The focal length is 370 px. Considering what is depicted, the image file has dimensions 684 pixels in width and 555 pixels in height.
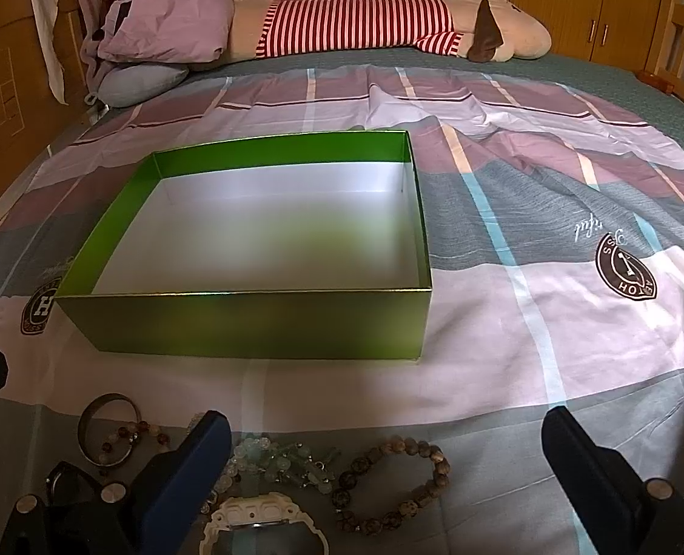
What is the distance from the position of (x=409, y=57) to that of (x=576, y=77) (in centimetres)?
48.8

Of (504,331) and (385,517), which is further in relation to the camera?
(504,331)

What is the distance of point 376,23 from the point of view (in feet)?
2.79

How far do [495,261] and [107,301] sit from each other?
31.2cm

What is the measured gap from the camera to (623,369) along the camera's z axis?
22.4cm

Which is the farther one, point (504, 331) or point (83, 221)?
point (83, 221)

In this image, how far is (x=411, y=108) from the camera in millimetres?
504

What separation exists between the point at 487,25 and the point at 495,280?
0.87 metres

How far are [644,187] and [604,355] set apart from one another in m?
0.33

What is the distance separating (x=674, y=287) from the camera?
0.874 feet

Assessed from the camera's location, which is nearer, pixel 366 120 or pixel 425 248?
pixel 425 248

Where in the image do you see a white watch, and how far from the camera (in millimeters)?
[264,545], 173 millimeters

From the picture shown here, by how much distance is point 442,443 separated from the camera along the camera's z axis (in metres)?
0.21

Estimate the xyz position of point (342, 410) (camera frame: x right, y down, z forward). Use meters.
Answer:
(-0.001, 0.085, 0.230)

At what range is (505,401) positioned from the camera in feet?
0.73

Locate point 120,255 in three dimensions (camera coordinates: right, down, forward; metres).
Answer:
(-0.216, -0.025, 0.317)

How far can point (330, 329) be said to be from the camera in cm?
22.9

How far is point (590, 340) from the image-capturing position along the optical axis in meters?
0.25

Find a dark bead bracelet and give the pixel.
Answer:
[392,484]
